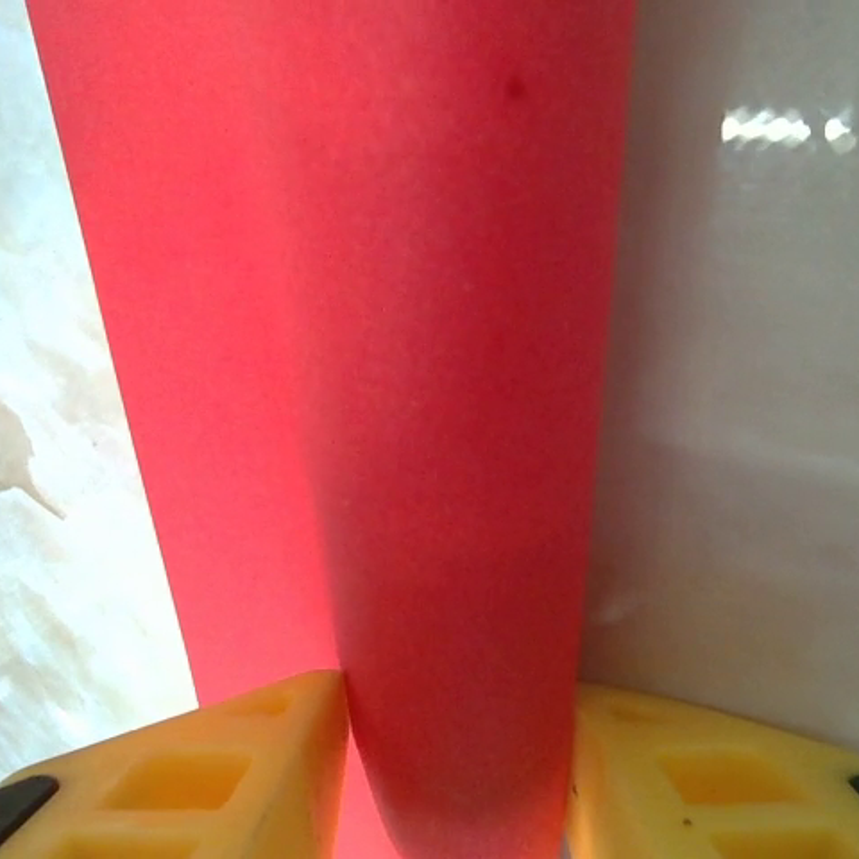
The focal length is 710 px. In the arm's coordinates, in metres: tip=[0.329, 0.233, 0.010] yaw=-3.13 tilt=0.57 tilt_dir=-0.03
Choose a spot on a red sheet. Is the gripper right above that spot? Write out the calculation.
Red sheet: at (348, 204)
Where the gripper would land: (458, 703)
Gap right in the image ≈ 0.001 m
Gap up in the image ≈ 0.065 m
Image right, in the arm's axes = (cos(yaw), sin(yaw)) = (cos(-3.13), sin(-3.13)) = (-1.000, -0.012)
Image up, in the arm's axes = (-sin(yaw), cos(yaw)) = (0.012, -1.000)
Move = gap right × image right + gap up × image up = 0.001 × (-1.000, -0.012) + 0.065 × (0.012, -1.000) = (0.000, -0.065) m
New position = tip + move = (0.329, 0.233) + (0.000, -0.065) = (0.329, 0.168) m
Length of the move = √(0.000² + (-0.065)²) = 0.065 m
Lined up (within 0.02 m)? 0.065 ≥ 0.02, so no
